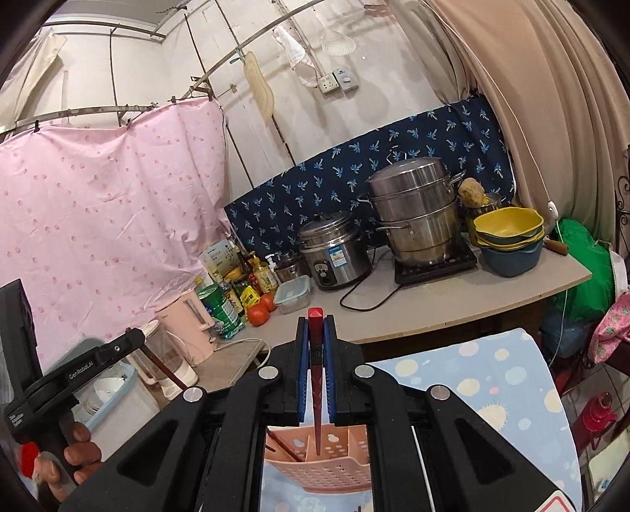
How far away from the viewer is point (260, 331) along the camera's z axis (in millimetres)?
891

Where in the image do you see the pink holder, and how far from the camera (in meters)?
(319,465), 0.237 meters

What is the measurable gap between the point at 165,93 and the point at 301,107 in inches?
31.80

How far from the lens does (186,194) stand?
1.033 metres

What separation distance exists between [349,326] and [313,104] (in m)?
1.035

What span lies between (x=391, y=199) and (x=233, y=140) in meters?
1.022

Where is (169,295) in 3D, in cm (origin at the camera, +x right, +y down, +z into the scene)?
(-62.3, 12.9, 89.4)

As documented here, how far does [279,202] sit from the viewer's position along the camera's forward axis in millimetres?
1186

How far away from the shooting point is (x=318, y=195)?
3.638ft

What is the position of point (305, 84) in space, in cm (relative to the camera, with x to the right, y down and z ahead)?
(-4.7, -74.5, 80.6)

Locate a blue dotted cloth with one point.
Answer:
(492, 386)

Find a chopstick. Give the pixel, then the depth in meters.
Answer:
(282, 445), 0.302 meters

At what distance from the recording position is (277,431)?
309 millimetres

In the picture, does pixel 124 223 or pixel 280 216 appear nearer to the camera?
pixel 124 223

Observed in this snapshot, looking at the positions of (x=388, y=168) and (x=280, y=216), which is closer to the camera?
(x=388, y=168)

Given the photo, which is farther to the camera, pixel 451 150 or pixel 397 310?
pixel 451 150

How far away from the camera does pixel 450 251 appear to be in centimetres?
69.9

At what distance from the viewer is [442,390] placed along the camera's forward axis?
6.3 cm

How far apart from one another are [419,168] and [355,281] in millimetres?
495

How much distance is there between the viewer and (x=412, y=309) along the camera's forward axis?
64.7 cm
